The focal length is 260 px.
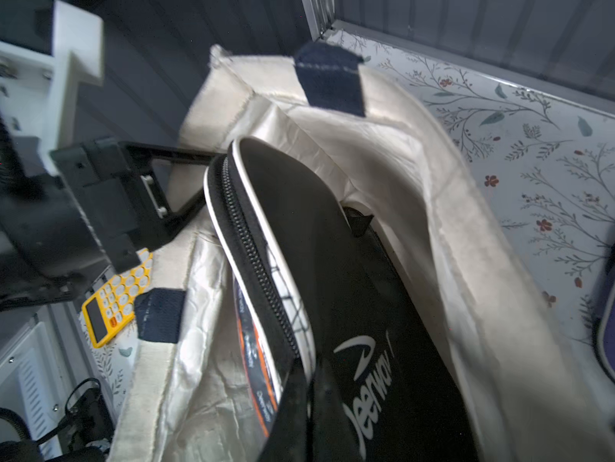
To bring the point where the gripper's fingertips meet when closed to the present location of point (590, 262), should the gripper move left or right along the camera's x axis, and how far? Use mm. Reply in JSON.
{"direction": "right", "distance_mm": 298}

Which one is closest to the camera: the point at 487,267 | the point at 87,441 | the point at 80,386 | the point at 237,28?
the point at 487,267

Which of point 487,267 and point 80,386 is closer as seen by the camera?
point 487,267

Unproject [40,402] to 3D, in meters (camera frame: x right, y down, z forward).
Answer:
(-0.411, 0.246, 0.415)

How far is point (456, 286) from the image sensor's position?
0.101 m

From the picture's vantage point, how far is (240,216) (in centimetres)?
9.9

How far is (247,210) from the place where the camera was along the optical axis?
98 millimetres

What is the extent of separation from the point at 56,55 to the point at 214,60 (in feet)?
0.261

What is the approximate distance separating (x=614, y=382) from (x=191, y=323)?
0.377m

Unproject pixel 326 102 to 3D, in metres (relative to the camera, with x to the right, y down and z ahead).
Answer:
(0.010, -0.066, 0.142)

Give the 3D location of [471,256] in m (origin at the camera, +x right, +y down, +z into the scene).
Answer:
(0.063, 0.009, 0.097)

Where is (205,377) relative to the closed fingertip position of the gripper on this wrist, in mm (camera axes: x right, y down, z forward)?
(-89, 67, 128)

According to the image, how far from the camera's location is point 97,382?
392mm

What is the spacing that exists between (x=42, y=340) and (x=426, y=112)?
65.4 cm

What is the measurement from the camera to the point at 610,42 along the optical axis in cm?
29.0

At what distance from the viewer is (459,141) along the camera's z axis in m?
0.355

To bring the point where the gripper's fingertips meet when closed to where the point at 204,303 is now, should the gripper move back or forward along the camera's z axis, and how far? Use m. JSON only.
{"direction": "forward", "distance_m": 0.110}

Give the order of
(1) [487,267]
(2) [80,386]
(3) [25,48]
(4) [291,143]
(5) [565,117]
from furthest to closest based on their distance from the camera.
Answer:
(2) [80,386] > (5) [565,117] > (4) [291,143] > (3) [25,48] > (1) [487,267]

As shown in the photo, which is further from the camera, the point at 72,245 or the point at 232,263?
the point at 72,245

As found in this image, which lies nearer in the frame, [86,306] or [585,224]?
[585,224]

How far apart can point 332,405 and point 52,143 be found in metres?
0.179

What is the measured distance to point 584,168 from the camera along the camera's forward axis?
0.297 m

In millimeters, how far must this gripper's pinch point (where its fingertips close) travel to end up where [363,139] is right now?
129

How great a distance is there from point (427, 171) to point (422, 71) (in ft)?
1.311

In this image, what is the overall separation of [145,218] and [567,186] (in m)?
0.429

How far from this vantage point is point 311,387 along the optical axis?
0.081 metres

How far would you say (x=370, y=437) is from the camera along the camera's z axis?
9.5 cm
